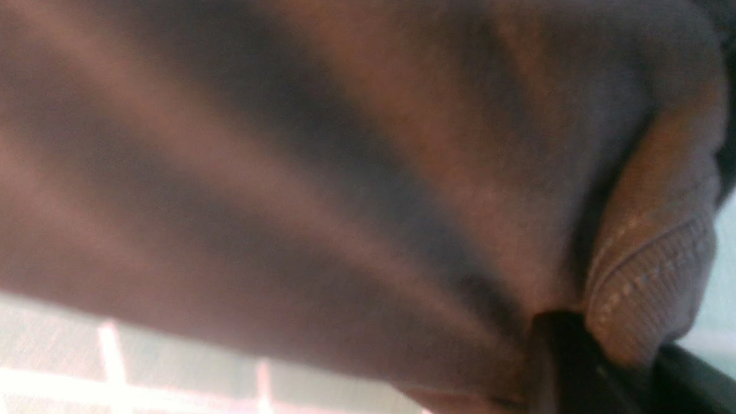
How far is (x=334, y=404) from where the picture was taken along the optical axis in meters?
0.15

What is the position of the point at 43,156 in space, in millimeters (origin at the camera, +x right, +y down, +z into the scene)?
(-78, -12, 141)

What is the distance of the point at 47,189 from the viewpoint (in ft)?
0.47

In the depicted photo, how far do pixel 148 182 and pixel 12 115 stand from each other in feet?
0.12

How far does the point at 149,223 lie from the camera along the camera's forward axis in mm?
141

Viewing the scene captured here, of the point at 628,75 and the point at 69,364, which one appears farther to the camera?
the point at 69,364

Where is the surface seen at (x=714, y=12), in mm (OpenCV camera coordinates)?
(62, -35, 103)

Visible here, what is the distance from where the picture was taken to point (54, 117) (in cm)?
13.7

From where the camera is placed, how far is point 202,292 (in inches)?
5.77

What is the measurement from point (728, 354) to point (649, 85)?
64 millimetres

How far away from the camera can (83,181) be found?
14.1cm

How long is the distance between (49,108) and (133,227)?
3.3cm

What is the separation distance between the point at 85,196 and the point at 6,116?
0.03 meters

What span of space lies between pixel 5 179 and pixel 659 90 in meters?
0.15

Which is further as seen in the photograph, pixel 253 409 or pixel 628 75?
pixel 253 409

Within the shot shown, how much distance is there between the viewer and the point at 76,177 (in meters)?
0.14

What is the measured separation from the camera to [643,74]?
0.11 metres

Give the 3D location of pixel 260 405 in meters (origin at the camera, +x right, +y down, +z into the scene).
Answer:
(-0.030, 0.055, 0.160)

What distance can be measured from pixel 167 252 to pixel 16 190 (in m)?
0.04

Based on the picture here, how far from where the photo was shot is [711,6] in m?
0.10
